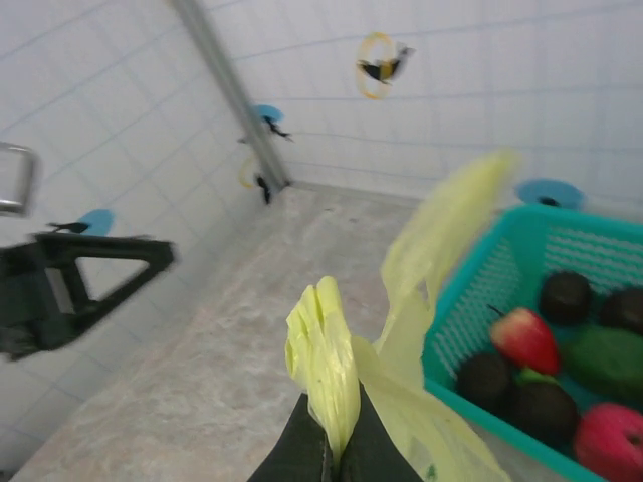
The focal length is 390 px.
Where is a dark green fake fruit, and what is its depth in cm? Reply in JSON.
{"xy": [566, 291], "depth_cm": 42.5}
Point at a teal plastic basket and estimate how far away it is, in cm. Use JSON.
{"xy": [537, 240], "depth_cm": 46.9}
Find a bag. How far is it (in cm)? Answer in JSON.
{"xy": [329, 360], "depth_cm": 8.3}
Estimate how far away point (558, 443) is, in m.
0.353
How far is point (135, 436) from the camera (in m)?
0.565
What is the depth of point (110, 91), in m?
0.637
